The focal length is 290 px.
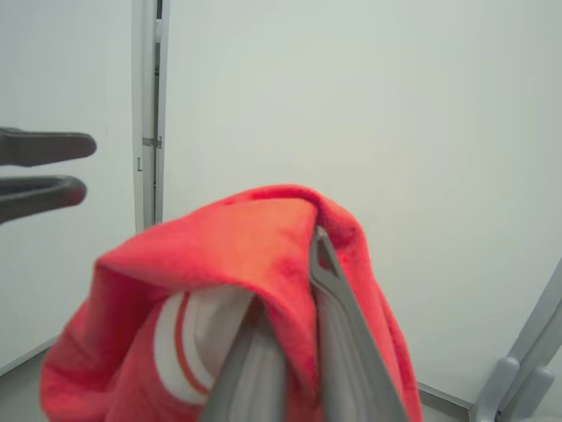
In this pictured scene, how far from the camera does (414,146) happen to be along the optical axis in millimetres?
593

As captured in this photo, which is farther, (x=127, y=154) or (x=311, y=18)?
(x=127, y=154)

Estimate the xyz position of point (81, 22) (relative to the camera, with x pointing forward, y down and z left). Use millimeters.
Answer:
(581, -365, 388)

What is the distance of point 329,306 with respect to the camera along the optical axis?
2.83 inches

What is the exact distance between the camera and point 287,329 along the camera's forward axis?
0.215ft

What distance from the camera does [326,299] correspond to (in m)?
0.074

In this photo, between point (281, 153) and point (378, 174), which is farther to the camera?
point (281, 153)

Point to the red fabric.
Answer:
[212, 246]

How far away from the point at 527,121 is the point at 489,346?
481mm

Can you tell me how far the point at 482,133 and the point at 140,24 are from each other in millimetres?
777

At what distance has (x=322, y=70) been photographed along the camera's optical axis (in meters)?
0.630

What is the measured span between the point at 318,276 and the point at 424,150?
0.597m

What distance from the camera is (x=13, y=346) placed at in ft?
1.976

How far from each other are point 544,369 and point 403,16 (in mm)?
786

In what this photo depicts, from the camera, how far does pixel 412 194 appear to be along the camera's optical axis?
0.616 metres

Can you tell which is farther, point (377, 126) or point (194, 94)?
point (194, 94)

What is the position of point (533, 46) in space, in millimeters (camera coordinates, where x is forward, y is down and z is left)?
(468, -280, -428)

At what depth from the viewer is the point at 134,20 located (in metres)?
0.683
